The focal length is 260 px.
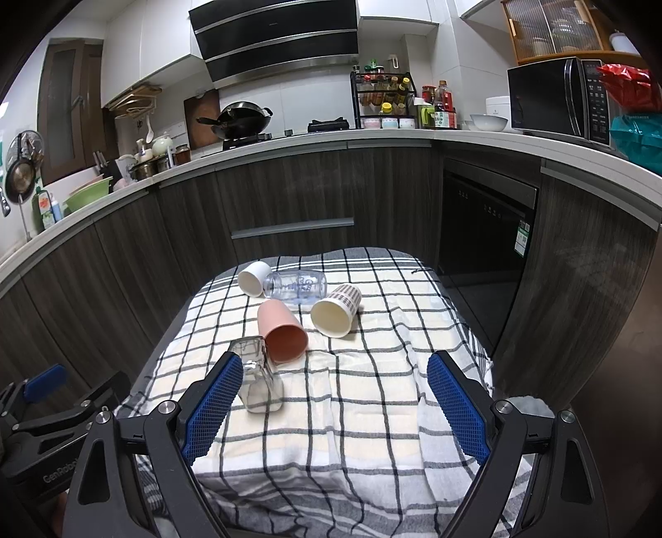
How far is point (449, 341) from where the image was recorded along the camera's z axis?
39.4 cm

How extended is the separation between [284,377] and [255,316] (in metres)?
0.181

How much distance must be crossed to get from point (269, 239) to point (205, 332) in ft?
2.532

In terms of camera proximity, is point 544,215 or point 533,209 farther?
point 533,209

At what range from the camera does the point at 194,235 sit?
1162 millimetres

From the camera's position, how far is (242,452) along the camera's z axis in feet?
0.861

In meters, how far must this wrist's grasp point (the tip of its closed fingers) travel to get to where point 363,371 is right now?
0.261

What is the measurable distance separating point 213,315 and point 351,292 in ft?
1.029

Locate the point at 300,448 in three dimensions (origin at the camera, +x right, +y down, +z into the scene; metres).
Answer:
(-0.043, 0.203, 0.269)

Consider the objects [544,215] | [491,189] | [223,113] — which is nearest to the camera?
[544,215]

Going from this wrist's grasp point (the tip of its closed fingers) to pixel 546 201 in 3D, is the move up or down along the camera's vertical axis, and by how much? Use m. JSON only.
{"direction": "up", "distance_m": 0.217}

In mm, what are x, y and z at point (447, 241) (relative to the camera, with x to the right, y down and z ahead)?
(501, -196, 1046)

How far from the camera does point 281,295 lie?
553mm

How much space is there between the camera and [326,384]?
35.2cm

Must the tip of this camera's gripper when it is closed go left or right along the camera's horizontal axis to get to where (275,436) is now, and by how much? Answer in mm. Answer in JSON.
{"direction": "left", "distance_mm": 78}

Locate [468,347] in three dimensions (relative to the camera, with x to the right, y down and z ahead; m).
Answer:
(0.212, 0.098, 0.355)

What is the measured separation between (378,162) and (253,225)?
2.092 ft

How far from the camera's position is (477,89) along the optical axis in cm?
78.2

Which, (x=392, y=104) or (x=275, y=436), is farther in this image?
(x=392, y=104)

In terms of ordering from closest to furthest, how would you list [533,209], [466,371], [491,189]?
[466,371], [533,209], [491,189]

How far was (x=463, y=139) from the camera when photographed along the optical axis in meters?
0.652

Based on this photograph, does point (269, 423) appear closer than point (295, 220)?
Yes

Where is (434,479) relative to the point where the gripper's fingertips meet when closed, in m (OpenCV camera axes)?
(0.111, 0.182, 0.079)

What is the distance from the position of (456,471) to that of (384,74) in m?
1.580

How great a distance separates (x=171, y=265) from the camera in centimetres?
118.5

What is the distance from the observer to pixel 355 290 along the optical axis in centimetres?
47.5

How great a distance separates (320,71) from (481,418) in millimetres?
1753
